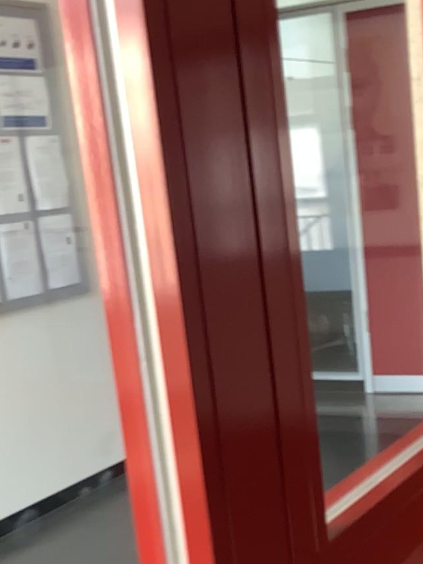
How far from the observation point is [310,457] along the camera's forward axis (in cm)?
71

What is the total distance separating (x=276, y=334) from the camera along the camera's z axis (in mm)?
680

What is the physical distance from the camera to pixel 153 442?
65 cm

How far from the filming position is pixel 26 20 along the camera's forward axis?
446 centimetres

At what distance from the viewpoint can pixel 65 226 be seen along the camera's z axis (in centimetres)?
469

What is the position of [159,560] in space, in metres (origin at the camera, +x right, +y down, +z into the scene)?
(-0.03, 0.17, 0.65)

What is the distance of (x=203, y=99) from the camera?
0.63 m

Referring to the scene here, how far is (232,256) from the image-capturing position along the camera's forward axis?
25.9 inches

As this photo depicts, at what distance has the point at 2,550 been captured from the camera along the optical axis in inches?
161

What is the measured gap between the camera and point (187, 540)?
2.02 ft
